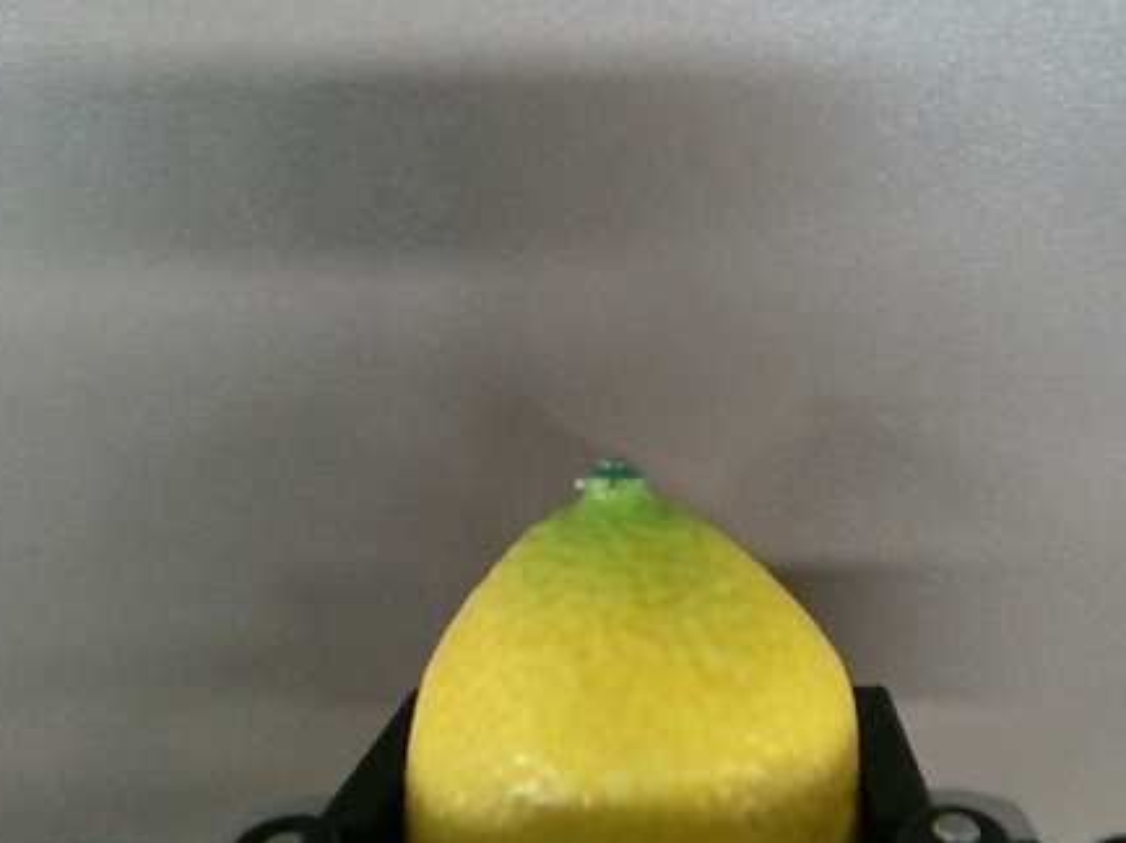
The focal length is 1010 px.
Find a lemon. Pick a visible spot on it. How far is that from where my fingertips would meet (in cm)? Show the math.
Where the fingertips would meet: pixel (649, 724), depth ≈ 16.4 cm
Lemon: pixel (633, 771), depth ≈ 10.5 cm
Forward = object depth - fingertip depth = 10.5 - 16.4 = -5.9 cm
Right of the fingertips ≈ 0.2 cm
Down from the fingertips ≈ -1.7 cm
Distance = sqrt(forward^2 + right^2 + down^2) = sqrt((-5.9)^2 + 0.2^2 + (-1.7)^2) = 6.1 cm
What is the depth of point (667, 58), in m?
0.16
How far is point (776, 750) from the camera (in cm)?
11.0
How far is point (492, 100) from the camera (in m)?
0.16
